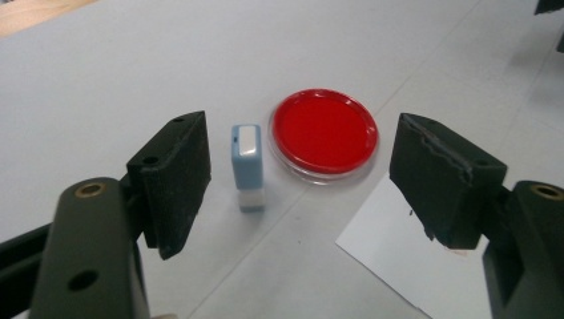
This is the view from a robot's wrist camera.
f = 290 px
[request] What depth does the camera see the small blue-and-white stamp at?
[reply] approximately 14.7 cm
[request] Let's figure out how wide the small blue-and-white stamp is.
[reply] approximately 1.5 cm
